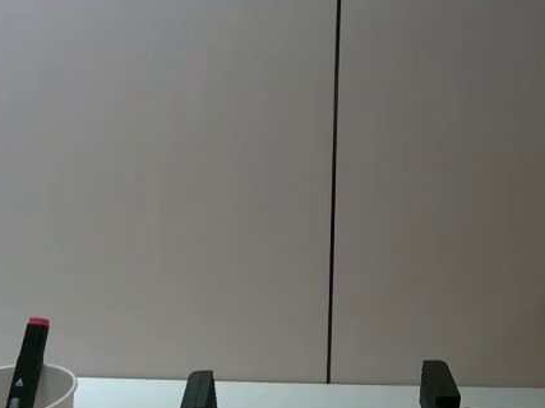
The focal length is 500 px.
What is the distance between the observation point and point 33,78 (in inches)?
21.66

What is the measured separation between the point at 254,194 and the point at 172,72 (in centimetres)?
15.3

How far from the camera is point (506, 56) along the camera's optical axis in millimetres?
507

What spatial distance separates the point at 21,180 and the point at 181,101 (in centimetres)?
19.8

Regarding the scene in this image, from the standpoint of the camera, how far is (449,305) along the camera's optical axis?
54.4 centimetres

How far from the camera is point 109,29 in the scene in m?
0.538

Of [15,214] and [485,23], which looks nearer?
[485,23]

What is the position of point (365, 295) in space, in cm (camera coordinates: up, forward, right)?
(-10.2, 55.2, 10.4)

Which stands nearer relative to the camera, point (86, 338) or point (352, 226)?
point (352, 226)

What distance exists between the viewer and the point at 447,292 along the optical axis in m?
0.543

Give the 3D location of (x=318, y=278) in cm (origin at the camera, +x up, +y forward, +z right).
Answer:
(-8.3, 55.4, 5.2)

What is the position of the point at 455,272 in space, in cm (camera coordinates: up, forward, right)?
(-7.5, 53.9, 20.1)

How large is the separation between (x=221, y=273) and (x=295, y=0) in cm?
29.9

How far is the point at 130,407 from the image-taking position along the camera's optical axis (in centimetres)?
52.4

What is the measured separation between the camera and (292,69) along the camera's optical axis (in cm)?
53.1

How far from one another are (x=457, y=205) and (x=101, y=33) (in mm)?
414

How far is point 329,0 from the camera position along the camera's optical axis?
20.44 inches

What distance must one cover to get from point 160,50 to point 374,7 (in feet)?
0.737

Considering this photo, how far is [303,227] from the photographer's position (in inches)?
21.62

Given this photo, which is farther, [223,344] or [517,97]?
[223,344]

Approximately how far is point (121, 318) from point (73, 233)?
109 millimetres
